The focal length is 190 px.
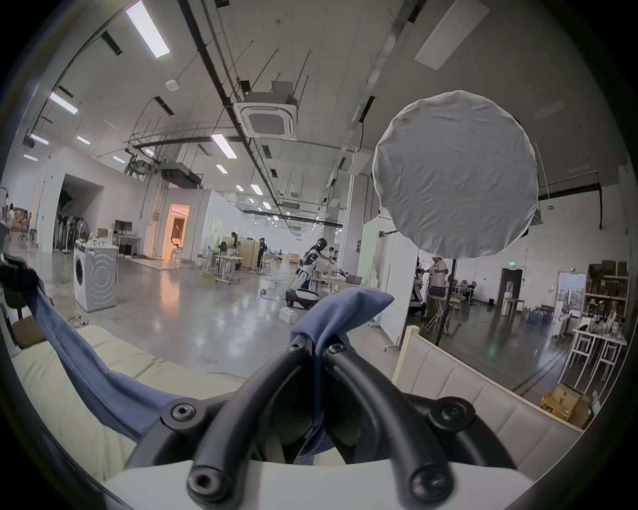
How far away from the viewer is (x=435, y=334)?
3122mm

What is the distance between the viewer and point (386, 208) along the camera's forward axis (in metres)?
0.95

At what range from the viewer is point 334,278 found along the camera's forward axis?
154.82 inches

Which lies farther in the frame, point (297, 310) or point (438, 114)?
point (297, 310)

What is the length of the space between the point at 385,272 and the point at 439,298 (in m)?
1.22

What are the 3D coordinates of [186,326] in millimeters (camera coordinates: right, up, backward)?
(-1774, -960, -2004)

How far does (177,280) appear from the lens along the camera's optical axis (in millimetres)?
4009

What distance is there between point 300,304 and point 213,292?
6.659 feet

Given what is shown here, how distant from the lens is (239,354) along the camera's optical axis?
174.0 centimetres

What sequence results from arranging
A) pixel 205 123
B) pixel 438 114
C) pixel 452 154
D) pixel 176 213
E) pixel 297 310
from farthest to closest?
pixel 176 213
pixel 205 123
pixel 297 310
pixel 452 154
pixel 438 114

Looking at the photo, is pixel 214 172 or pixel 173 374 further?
pixel 214 172

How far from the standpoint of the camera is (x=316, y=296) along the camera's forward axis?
3.93m

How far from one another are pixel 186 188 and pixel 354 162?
6.29 m

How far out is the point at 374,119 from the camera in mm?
4058

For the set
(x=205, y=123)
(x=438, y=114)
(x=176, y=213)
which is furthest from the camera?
(x=176, y=213)

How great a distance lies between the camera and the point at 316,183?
7682 mm

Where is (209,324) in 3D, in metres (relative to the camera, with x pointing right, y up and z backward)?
(-1.562, -0.987, -2.265)

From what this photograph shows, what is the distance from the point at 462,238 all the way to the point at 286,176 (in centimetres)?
778.7

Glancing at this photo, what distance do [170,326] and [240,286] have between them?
3007mm

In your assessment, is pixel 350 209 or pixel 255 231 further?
pixel 255 231

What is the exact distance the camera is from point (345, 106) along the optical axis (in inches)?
152.80

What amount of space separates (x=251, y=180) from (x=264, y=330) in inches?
251.23

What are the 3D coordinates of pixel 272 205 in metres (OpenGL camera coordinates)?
(-1.923, 2.036, -7.432)
